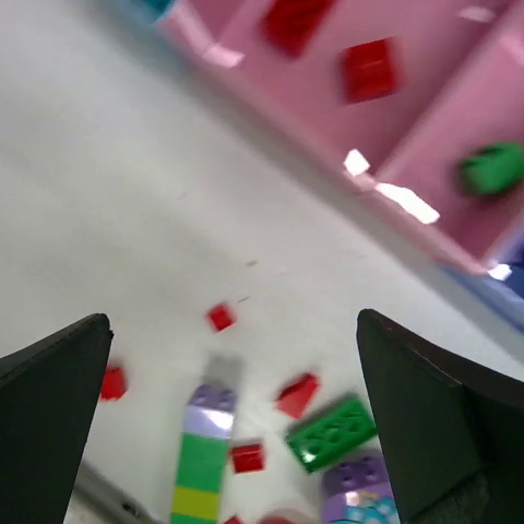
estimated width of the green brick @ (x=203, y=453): 3 centimeters.
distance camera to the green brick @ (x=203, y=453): 28 centimeters.
